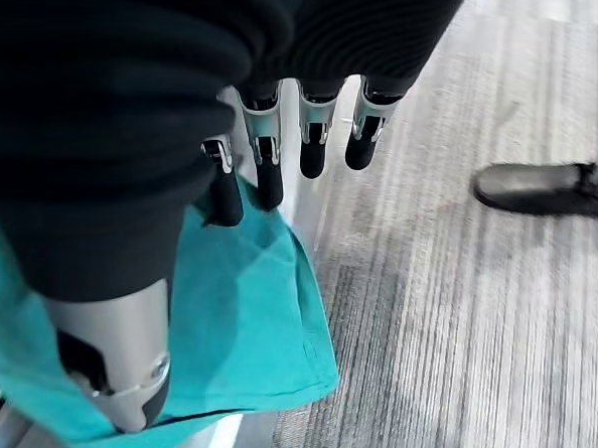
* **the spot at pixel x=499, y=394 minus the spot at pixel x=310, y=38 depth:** 27 cm
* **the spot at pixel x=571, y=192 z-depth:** 40 cm
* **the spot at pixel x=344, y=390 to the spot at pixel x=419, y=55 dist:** 34 cm
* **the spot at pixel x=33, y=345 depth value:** 10 cm
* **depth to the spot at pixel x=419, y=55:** 9 cm
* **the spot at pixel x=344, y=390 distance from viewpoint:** 35 cm
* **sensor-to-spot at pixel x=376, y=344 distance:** 36 cm
